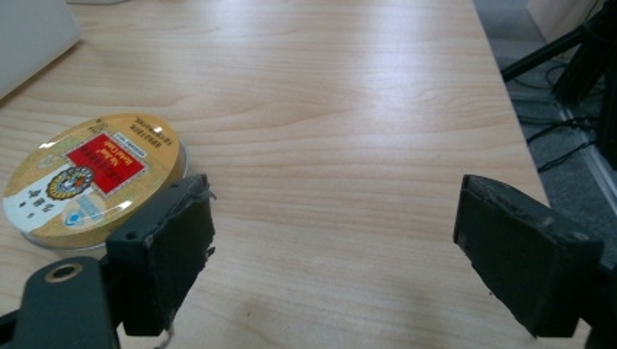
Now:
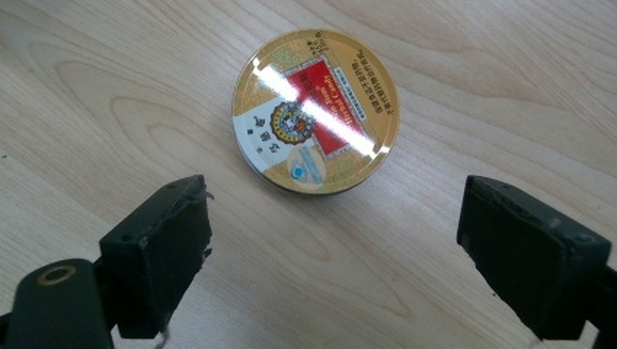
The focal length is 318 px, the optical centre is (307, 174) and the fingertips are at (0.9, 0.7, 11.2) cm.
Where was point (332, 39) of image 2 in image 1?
[111, 119]
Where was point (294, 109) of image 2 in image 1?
[73, 172]
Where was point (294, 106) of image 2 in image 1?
[73, 170]
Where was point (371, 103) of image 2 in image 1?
[151, 144]
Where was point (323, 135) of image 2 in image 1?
[103, 180]
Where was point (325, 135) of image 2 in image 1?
[105, 180]
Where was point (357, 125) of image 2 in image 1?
[138, 162]
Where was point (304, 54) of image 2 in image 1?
[86, 135]
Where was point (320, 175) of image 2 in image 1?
[100, 212]
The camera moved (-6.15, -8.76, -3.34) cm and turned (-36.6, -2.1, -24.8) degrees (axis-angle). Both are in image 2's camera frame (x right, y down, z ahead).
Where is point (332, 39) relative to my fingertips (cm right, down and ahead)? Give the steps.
Same point in image 1: (111, 119)
Lens distortion: small
With the camera's turn undone = (111, 119) rotated by (36.6, 2.1, 24.8) degrees = (144, -291)
Disparity in y = -291 − 39 = -330 px
Pixels from centre = -291 − 174 = -465 px
Depth = (focal length × move down − pixels from centre × move ahead) / disparity = (318 × (-8.76) − (-465) × (-3.34)) / (-330) = (-2785.68 − 1553.1) / (-330) = -4338.78 / (-330) = 13.1 cm
Right of the camera = (x − centre x) × depth / focal length = (332 − 307) × 13.1 / 318 = 1.0 cm
Down from the camera = (y − centre y) × depth / focal length = (39 − 174) × 13.1 / 318 = -5.6 cm
From the fingertips = (right, down, depth) − fingertips = (1.0, -5.6, 13.1) − (0.9, 0.7, 11.2) = (0.1, -6.3, 1.9) cm
Would the fingertips close on that exact spot? no
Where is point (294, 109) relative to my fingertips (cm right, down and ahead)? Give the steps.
Same point in image 1: (73, 172)
Lens distortion: small
With the camera's turn undone = (73, 172) rotated by (36.6, 2.1, 24.8) degrees = (88, -205)
Disparity in y = -205 − 109 = -314 px
Pixels from centre = -205 − 174 = -379 px
Depth = (focal length × move down − pixels from centre × move ahead) / disparity = (318 × (-8.76) − (-379) × (-3.34)) / (-314) = (-2785.68 − 1265.86) / (-314) = -4051.54 / (-314) = 12.9 cm
Right of the camera = (x − centre x) × depth / focal length = (294 − 307) × 12.9 / 318 = -0.5 cm
Down from the camera = (y − centre y) × depth / focal length = (109 − 174) × 12.9 / 318 = -2.6 cm
From the fingertips = (right, down, depth) − fingertips = (-0.5, -2.6, 12.9) − (0.9, 0.7, 11.2) = (-1.4, -3.3, 1.7) cm
Would the fingertips close on that exact spot? no
